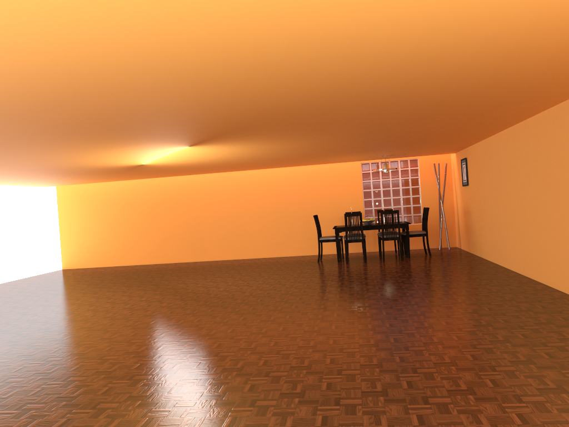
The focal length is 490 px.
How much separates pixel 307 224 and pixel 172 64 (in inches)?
288

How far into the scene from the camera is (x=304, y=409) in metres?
2.35

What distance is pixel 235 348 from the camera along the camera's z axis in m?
3.48

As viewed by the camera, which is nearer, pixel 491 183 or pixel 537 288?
pixel 537 288

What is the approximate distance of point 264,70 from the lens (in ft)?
8.78

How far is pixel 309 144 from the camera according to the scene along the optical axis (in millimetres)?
6067

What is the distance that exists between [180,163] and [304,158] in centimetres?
193

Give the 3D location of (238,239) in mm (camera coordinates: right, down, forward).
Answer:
(-912, 514, 9803)

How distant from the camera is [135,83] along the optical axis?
274 centimetres

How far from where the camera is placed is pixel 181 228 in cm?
996

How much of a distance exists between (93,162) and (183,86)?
385cm

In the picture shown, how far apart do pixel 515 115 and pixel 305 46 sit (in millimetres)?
3378

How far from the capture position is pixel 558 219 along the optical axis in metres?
4.57

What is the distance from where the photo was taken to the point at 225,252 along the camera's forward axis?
984cm

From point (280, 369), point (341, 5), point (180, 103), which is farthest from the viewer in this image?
point (180, 103)

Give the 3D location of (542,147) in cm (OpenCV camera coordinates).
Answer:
(253, -65, 483)

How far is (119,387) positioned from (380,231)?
7177 millimetres

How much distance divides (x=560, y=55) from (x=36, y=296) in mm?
6586

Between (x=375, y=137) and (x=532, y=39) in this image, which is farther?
(x=375, y=137)

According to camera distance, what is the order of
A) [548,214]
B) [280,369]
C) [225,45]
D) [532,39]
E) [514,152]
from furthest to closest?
[514,152]
[548,214]
[280,369]
[532,39]
[225,45]

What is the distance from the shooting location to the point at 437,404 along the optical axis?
7.55ft

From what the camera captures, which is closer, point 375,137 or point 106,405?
point 106,405

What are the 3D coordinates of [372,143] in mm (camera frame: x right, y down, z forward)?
(1147, -908, 6417)
